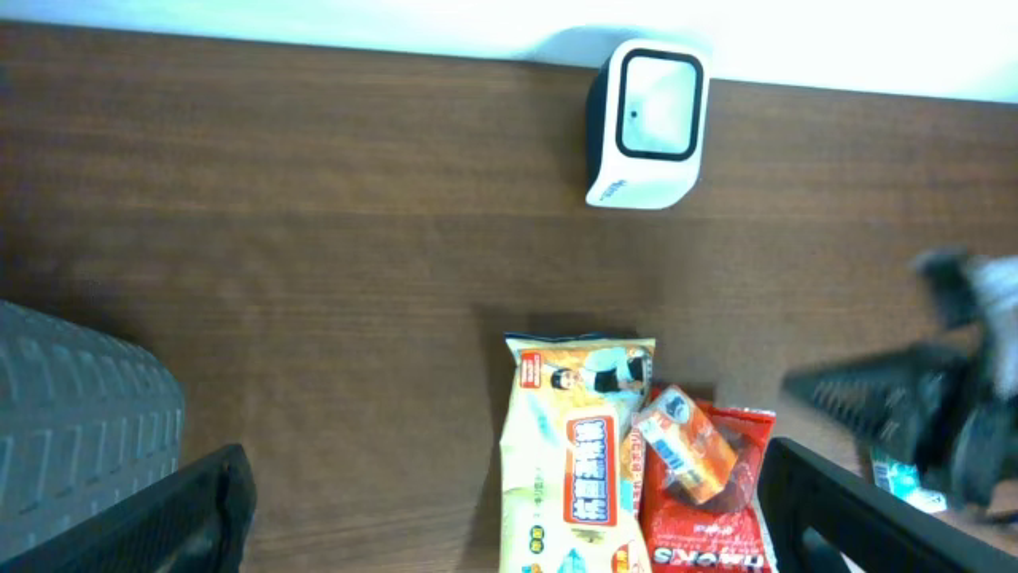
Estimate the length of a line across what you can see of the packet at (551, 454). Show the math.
Physical size ≈ 11.4 cm
Edges: (501, 453), (643, 456)
Size in the image = sqrt((643 - 501)^2 + (456 - 453)^2) = 142 px
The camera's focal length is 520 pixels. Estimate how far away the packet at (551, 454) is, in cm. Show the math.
Distance from the camera = focal length * physical size / size in the image = 520 * 11.4 / 142 = 41.7 cm
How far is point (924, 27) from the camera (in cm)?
47.4
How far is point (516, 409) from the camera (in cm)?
41.2
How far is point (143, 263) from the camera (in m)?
0.40
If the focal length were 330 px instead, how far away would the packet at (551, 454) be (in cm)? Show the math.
Distance from the camera = focal length * physical size / size in the image = 330 * 11.4 / 142 = 26.5 cm
